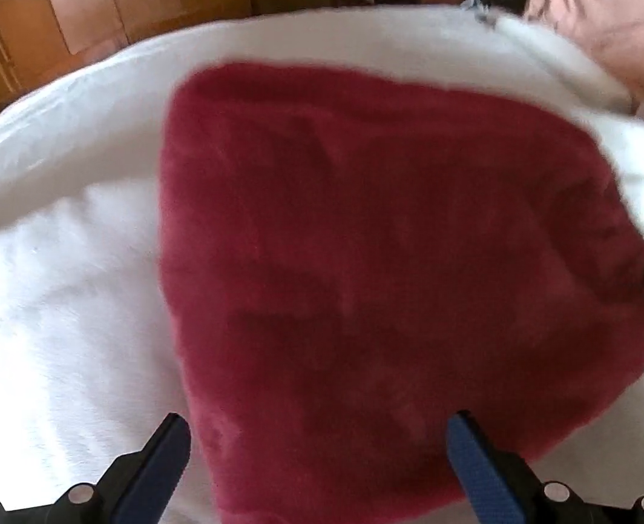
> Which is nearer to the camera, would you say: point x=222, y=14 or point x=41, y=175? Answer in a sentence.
When point x=222, y=14 and point x=41, y=175 are compared by distance to the camera, the closer is point x=41, y=175.
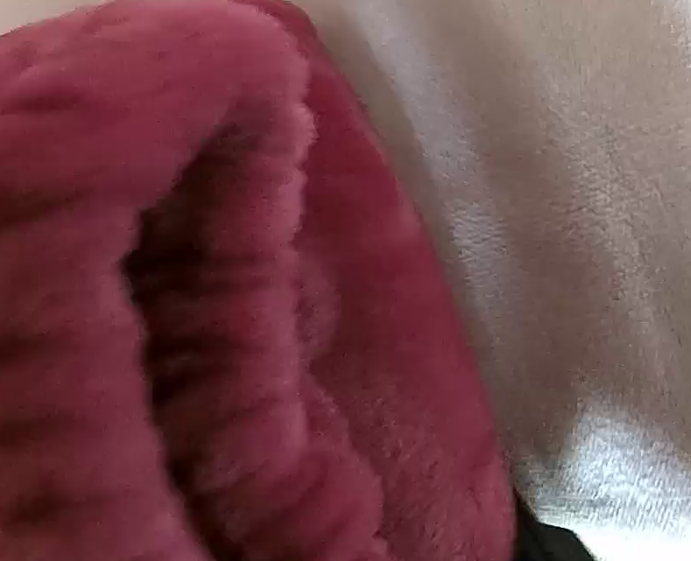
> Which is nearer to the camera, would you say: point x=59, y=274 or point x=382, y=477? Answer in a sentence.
When point x=59, y=274 and point x=382, y=477 are compared by distance to the camera, the closer is point x=59, y=274.
